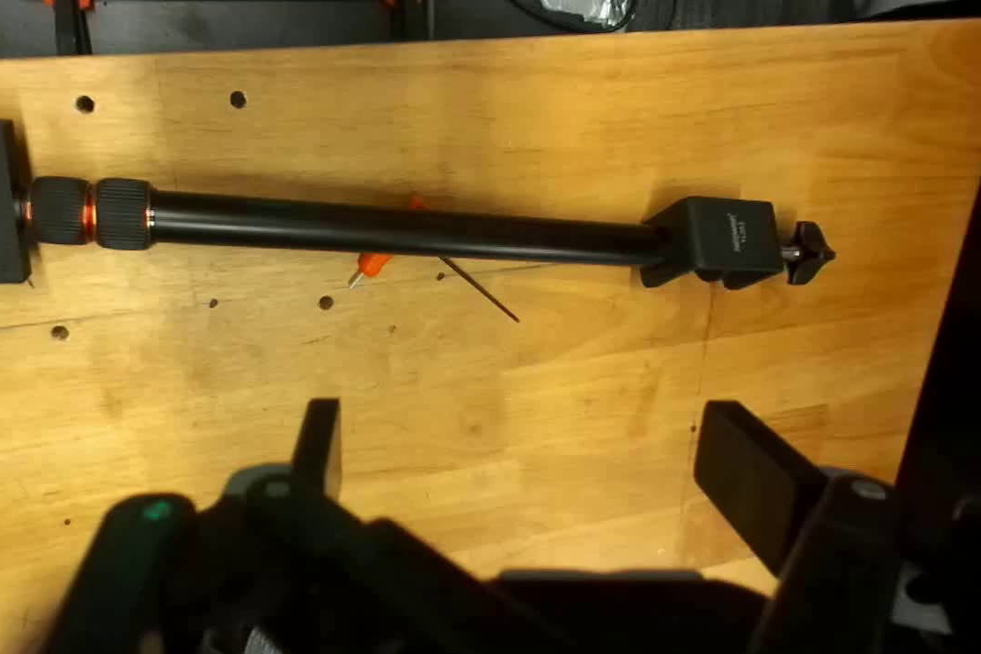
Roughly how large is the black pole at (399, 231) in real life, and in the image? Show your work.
Physical size ≈ 31.6 cm
Edge pixels: (149, 215), (664, 249)
Size in the image = √((664 - 149)² + (249 - 215)²) = 516 px
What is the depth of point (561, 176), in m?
0.44
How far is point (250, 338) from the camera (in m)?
0.43
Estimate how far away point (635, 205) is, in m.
0.46
